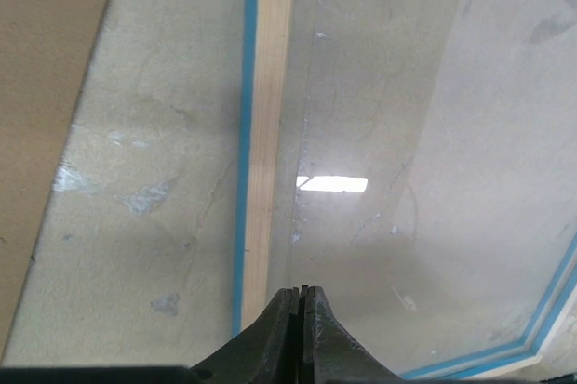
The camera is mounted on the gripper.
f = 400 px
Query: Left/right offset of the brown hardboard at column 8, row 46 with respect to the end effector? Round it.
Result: 4 in left
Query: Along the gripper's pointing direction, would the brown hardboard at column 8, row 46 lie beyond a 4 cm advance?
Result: yes
